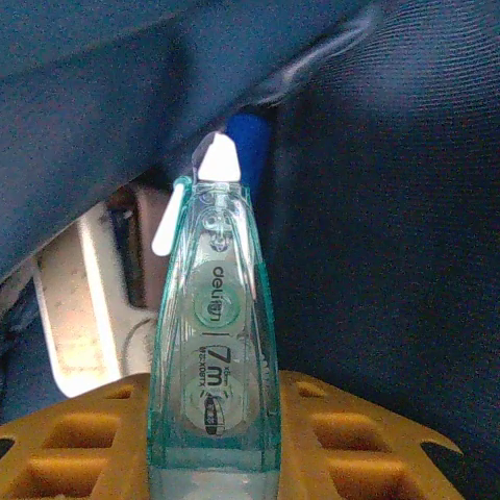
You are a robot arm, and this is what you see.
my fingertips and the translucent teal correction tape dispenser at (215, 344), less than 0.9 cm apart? No.
